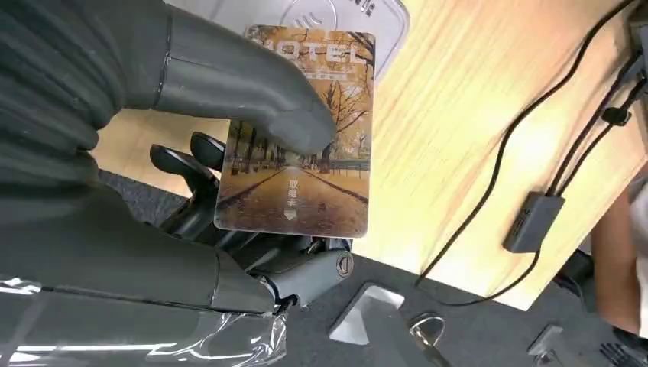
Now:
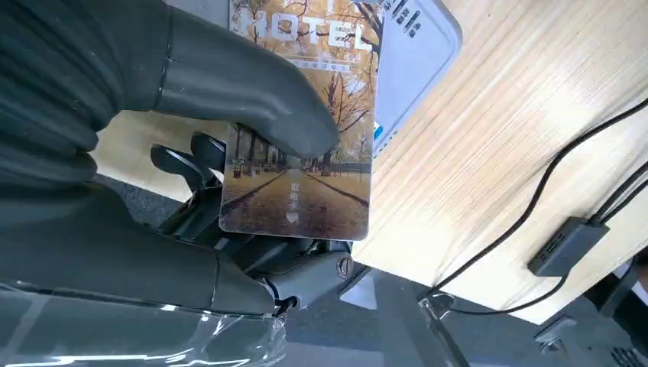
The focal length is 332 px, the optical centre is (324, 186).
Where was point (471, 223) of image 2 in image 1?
[445, 204]
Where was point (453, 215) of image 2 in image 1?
[427, 197]
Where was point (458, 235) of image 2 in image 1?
[434, 218]
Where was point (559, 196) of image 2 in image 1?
[516, 171]
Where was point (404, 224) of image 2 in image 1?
[384, 210]
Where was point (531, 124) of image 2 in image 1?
[480, 103]
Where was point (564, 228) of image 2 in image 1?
[527, 203]
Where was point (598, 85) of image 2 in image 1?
[527, 65]
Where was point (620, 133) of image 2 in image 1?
[554, 108]
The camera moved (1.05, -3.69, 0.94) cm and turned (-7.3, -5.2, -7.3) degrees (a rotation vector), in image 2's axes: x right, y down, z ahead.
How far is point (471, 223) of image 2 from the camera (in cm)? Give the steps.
Match in image 1: (445, 204)
Lens distortion: small
With the camera's turn undone = (445, 204) rotated by (7.3, 5.2, 7.3) degrees = (479, 179)
Shift in y = 179 - 223 = -44 px
Pixels from centre = 179 - 186 = -7 px
Depth = (focal length * move down - pixels from centre * move ahead) / shift = (332 * (-3.69) - (-7) * 0.94) / (-44) = (-1225.08 - (-6.58)) / (-44) = -1218.5 / (-44) = 27.7 cm
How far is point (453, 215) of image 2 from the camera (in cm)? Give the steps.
Match in image 1: (427, 197)
Lens distortion: small
With the camera's turn undone = (427, 197) rotated by (7.3, 5.2, 7.3) degrees = (462, 170)
Shift in y = 170 - 215 = -45 px
Pixels from centre = 170 - 186 = -16 px
Depth = (focal length * move down - pixels from centre * move ahead) / shift = (332 * (-3.69) - (-16) * 0.94) / (-45) = (-1225.08 - (-15.04)) / (-45) = -1210.04 / (-45) = 26.9 cm
